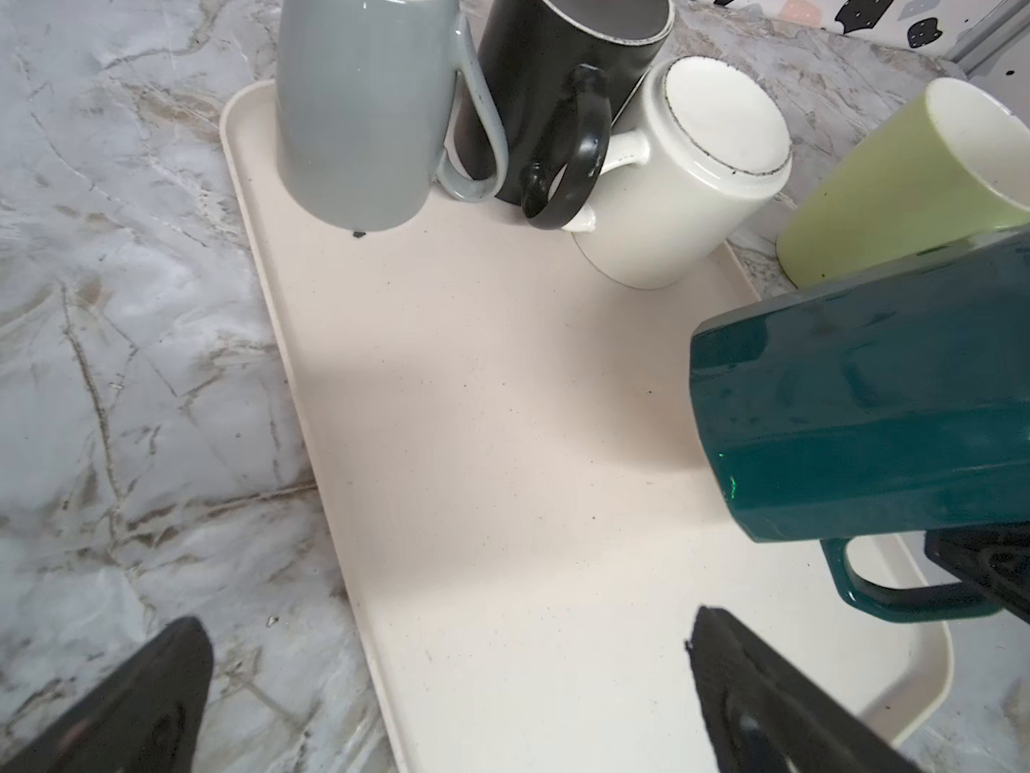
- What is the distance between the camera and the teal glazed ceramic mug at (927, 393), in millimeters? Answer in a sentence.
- Seen from the camera, the teal glazed ceramic mug at (927, 393) lies at a depth of 130mm.
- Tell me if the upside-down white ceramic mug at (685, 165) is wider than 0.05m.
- yes
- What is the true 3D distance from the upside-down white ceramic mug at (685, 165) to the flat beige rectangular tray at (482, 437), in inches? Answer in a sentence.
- The distance separating the upside-down white ceramic mug at (685, 165) and the flat beige rectangular tray at (482, 437) is roughly 5.6in.
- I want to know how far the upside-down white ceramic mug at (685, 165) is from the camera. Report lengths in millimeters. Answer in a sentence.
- The upside-down white ceramic mug at (685, 165) sits 212mm from the camera.
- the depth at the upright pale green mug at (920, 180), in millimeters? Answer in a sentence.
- The range from the camera to the upright pale green mug at (920, 180) is 243mm.
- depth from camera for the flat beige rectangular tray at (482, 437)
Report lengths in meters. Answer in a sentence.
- The distance from the camera to the flat beige rectangular tray at (482, 437) is 0.223m.
